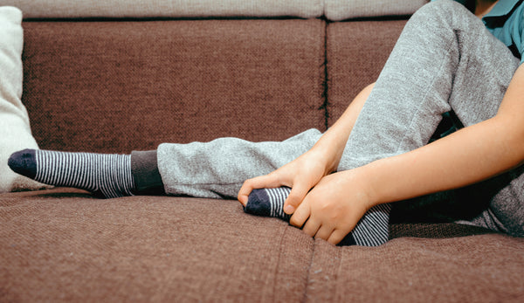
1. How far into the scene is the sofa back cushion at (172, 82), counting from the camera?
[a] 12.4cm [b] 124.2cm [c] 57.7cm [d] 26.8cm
c
